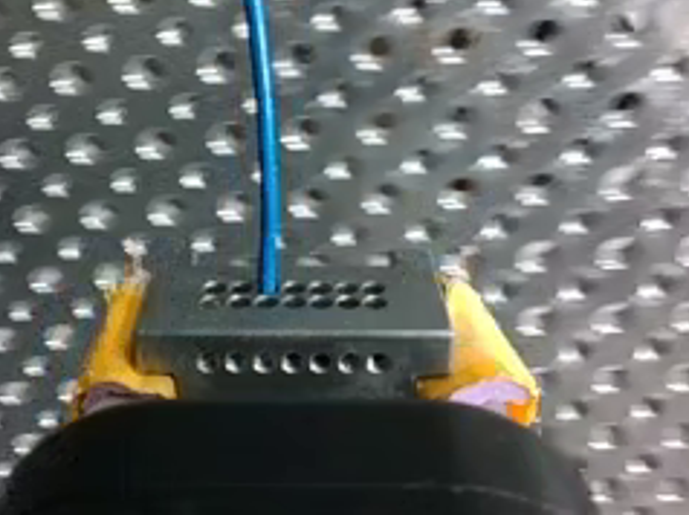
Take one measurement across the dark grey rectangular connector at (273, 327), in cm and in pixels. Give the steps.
True size ≈ 4.0 cm
Edge pixels: (136, 331), (446, 324)
Size in the image = √((446 - 136)² + (331 - 324)²) = 310 px
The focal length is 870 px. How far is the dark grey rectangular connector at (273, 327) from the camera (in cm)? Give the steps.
Distance = focal length × true size / size in the image = 870 × 4.0 / 310 = 11.2 cm
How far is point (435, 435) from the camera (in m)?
0.080
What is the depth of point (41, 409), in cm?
28.0
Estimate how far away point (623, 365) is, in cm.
24.6
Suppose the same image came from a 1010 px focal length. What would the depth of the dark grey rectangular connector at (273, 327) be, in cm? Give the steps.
Distance = focal length × true size / size in the image = 1010 × 4.0 / 310 = 13.0 cm
